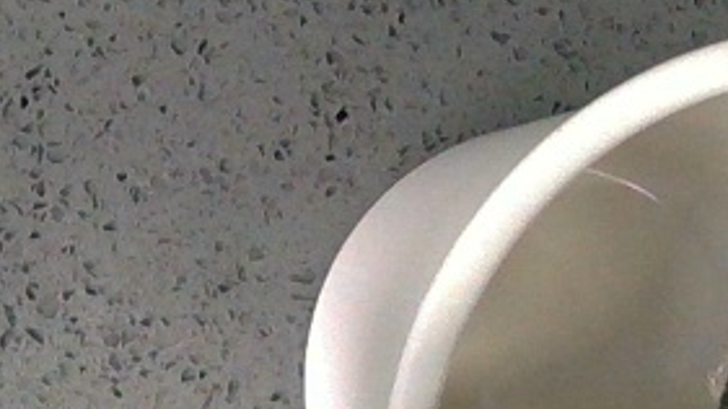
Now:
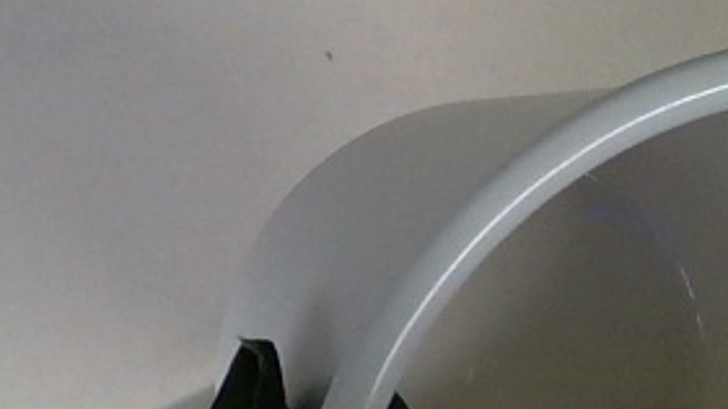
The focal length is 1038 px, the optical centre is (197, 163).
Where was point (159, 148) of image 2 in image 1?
out of view
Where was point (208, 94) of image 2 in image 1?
out of view
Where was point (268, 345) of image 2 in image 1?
on the gripper
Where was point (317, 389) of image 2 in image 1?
on the gripper
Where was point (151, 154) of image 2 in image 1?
out of view
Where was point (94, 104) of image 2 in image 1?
out of view
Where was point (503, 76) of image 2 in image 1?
out of view
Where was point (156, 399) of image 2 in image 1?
out of view
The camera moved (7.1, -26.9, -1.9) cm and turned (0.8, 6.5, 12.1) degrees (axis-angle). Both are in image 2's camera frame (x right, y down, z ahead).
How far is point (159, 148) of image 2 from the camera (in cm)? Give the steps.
Same point in image 1: out of view, so can't triangulate
Depth ≈ 23.6 cm
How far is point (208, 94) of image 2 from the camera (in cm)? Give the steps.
Same point in image 1: out of view, so can't triangulate
Depth ≈ 23.9 cm
